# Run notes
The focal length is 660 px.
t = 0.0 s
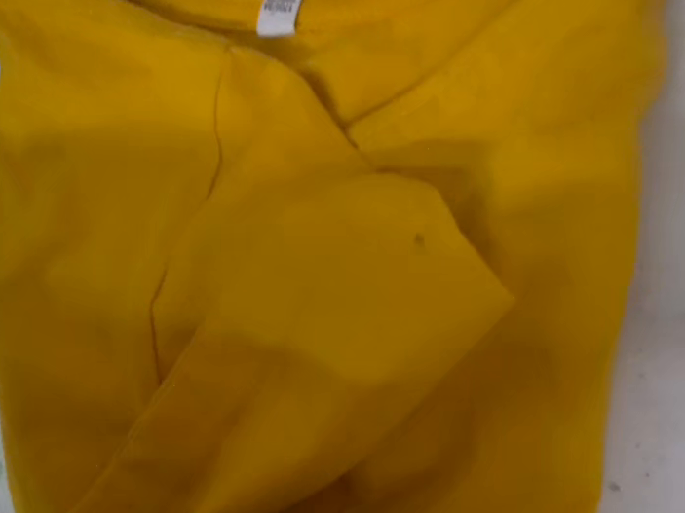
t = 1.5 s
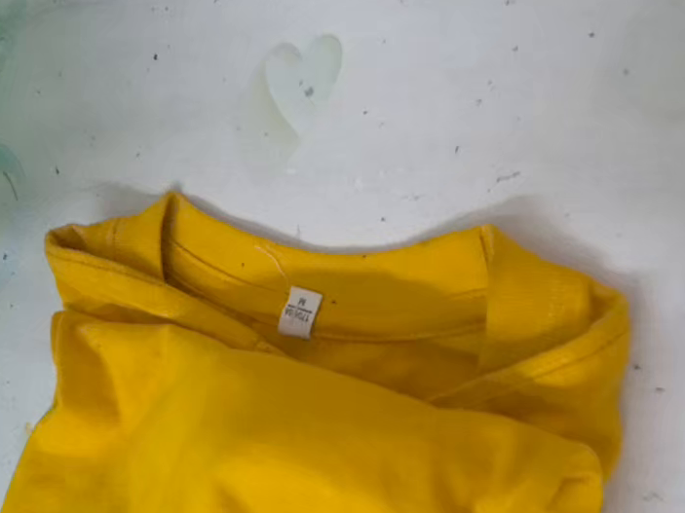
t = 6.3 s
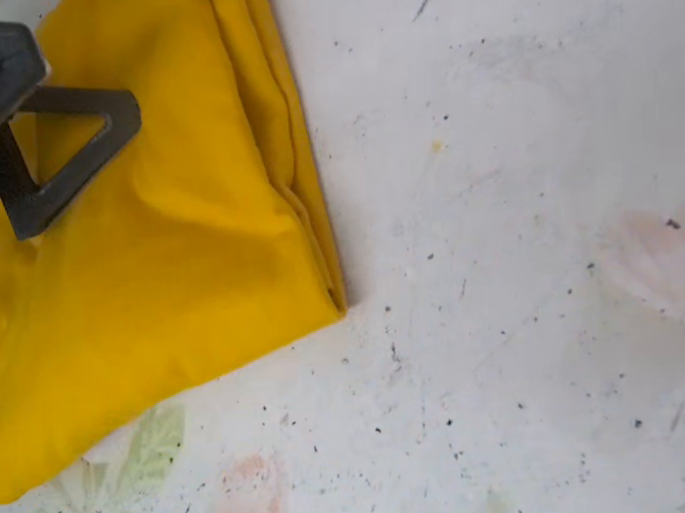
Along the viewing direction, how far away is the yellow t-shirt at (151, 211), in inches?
roughly 11.3 inches

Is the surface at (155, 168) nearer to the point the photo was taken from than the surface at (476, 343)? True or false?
false

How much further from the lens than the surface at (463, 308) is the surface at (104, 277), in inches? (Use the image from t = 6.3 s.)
roughly 3.1 inches

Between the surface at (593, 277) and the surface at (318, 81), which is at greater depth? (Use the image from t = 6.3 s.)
the surface at (318, 81)

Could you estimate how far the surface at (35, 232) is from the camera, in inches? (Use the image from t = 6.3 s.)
roughly 12.5 inches

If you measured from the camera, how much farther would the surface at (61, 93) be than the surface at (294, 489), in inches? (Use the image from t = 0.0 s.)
roughly 2.7 inches

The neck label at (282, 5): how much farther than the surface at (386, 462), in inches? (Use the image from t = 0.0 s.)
roughly 1.4 inches

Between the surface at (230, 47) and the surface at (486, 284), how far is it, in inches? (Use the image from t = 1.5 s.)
roughly 5.5 inches

